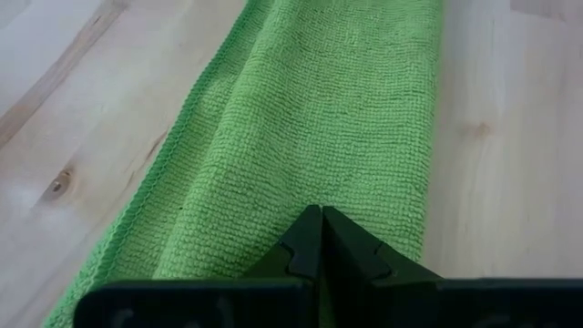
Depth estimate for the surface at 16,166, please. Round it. 13 centimetres.
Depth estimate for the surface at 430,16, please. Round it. 15 centimetres.
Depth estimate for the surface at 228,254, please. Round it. 10 centimetres.
